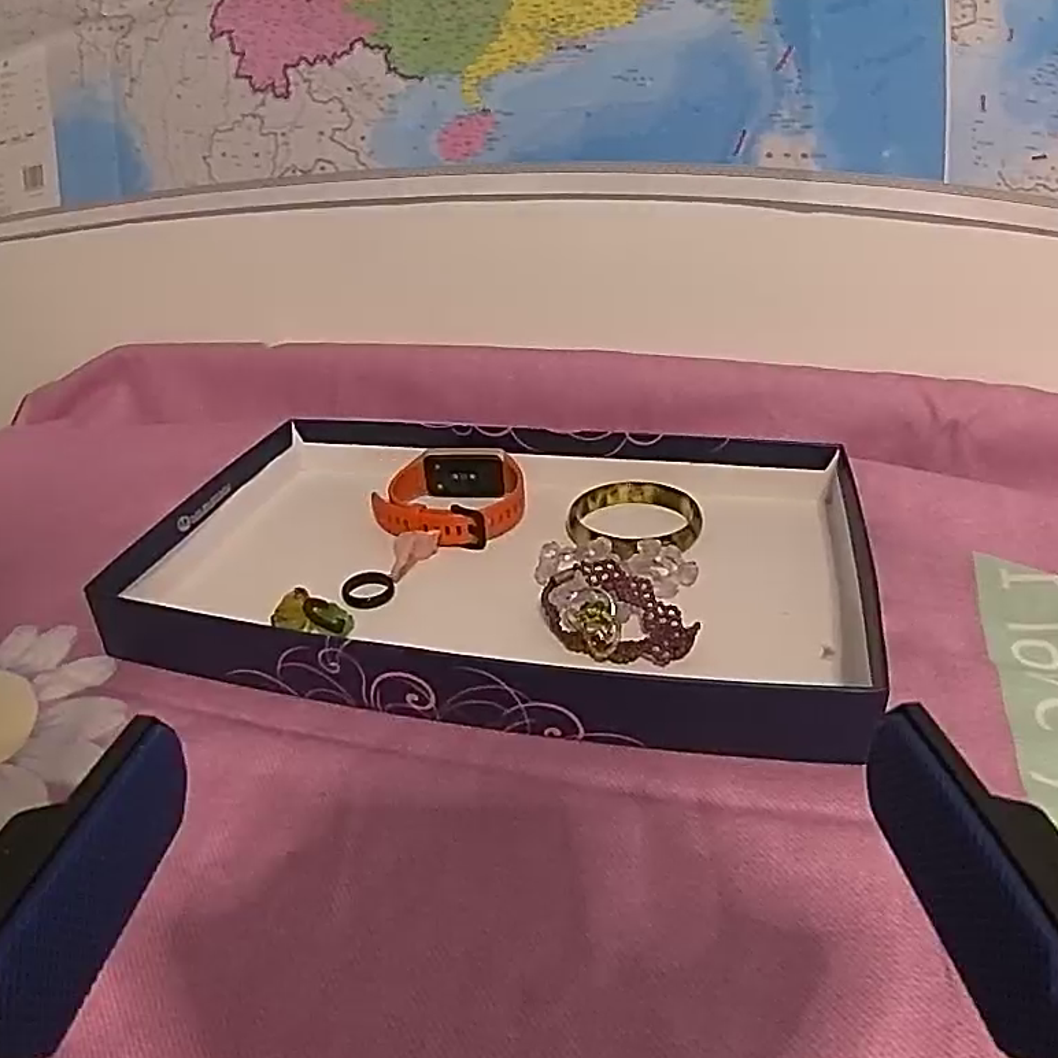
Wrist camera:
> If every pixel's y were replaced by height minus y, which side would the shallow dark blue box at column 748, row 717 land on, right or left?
Right.
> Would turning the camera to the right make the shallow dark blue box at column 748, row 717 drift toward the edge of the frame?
No.
